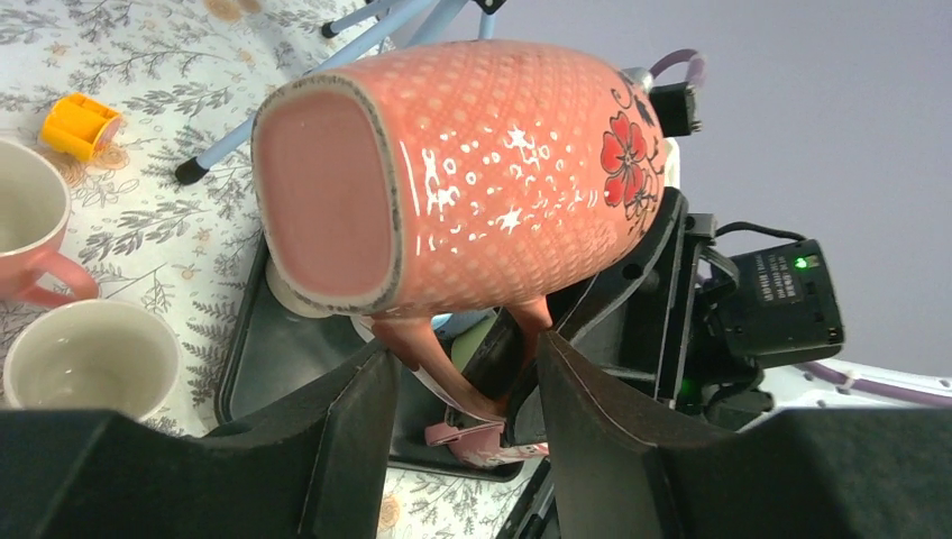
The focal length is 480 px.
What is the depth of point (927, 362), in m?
0.64
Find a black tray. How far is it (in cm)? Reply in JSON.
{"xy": [289, 348], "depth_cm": 45.5}
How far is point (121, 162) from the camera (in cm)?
42.2
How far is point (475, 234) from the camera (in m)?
0.10
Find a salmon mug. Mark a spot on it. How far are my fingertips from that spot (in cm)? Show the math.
Where the fingertips would meet: at (471, 335), depth ≈ 14.9 cm
Salmon mug: at (460, 157), depth ≈ 9.2 cm
Forward = object depth − fingertip depth = 9.2 − 14.9 = -5.7 cm
Right of the fingertips ≈ -0.1 cm
Down from the fingertips ≈ -4.1 cm
Total distance = √(forward² + right² + down²) = √((-5.7)² + (-0.1)² + (-4.1)²) = 7.0 cm
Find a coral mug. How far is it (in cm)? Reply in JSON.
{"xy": [34, 191], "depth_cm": 30.6}
